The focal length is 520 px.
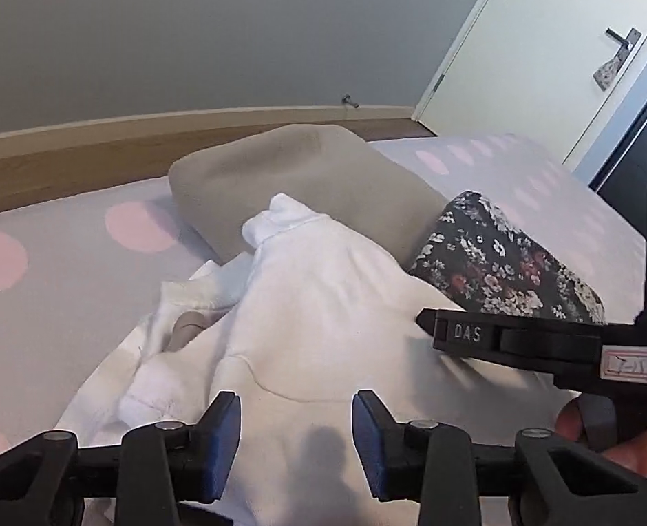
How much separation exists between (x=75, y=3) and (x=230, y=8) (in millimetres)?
501

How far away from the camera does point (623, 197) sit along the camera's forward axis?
2.21 m

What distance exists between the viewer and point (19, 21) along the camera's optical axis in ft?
3.09

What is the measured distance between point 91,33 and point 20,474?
4.353 feet

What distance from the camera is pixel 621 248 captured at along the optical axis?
3.821ft

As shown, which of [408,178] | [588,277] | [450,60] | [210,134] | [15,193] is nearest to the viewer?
[408,178]

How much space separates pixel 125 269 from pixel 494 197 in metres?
0.74

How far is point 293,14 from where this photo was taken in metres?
1.58

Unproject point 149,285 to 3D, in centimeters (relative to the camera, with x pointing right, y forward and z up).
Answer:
(-14.7, 42.0, -1.8)

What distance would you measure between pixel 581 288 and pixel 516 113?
2111mm

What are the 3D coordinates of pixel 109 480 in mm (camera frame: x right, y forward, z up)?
(-41, 86, -41)

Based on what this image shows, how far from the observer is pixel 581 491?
0.258 ft

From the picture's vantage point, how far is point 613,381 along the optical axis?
162 mm

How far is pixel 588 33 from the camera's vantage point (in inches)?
80.14

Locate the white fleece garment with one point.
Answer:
[332,317]

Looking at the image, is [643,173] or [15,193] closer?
[15,193]

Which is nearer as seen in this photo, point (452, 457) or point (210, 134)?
point (452, 457)

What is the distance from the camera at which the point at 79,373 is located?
32.9cm
